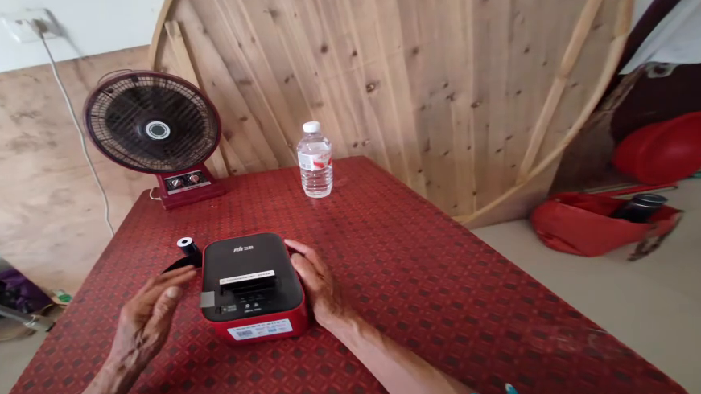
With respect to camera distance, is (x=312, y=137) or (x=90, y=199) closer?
(x=312, y=137)

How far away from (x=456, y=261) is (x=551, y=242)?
69.92 inches

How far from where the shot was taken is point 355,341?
1.010 ft

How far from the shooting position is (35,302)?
0.948m

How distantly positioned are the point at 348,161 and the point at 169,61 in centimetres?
64.3

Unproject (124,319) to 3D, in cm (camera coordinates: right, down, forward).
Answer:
(-19.6, 14.9, 17.4)

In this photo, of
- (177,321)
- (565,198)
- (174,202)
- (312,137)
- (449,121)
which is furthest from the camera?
(565,198)

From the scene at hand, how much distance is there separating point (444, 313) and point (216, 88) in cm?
87.3

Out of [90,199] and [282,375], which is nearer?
[282,375]

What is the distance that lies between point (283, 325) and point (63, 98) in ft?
3.252

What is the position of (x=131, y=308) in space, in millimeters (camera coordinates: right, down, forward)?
(-185, 131, 173)

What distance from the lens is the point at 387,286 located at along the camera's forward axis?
0.437 metres

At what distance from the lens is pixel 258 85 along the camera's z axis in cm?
75.8

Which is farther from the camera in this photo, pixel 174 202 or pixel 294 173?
pixel 294 173

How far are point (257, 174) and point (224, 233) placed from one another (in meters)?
0.332

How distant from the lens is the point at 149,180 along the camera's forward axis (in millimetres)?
816

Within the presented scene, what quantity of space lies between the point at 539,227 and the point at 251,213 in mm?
1981

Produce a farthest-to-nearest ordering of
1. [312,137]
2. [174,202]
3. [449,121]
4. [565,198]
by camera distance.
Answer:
[565,198]
[449,121]
[174,202]
[312,137]

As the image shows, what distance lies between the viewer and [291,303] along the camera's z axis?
28.1 centimetres

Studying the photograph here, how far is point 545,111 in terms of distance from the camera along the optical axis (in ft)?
4.790

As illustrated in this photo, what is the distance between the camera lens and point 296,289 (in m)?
0.297

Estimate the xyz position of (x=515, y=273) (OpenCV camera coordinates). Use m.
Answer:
(0.227, 0.154, 0.503)

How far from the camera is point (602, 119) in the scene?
2.186m
